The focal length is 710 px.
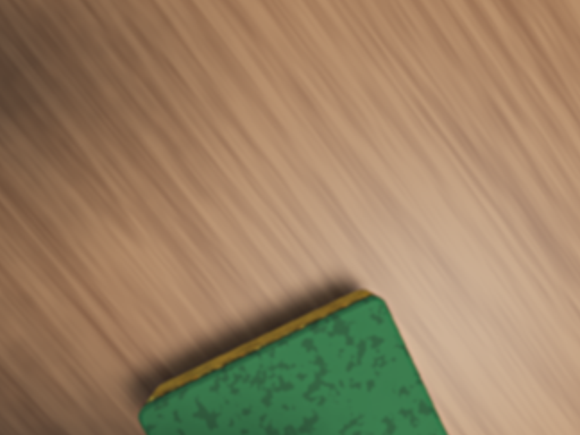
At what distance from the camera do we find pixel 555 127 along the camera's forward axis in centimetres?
19.7

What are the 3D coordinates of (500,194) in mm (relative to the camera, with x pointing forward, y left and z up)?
(196, -59, 7)

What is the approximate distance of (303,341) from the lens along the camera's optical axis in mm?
168

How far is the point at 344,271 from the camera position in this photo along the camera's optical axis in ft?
0.639

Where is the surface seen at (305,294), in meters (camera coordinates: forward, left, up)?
(0.194, -0.004, -0.021)

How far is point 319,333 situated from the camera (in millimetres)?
168

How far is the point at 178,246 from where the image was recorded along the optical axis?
0.194 m

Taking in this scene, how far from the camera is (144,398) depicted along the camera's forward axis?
0.632 feet

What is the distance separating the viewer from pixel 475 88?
7.75 inches

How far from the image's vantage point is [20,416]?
0.192 metres

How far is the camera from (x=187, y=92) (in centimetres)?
19.5

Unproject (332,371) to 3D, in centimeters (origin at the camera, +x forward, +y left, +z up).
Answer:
(16.7, -1.0, -3.7)
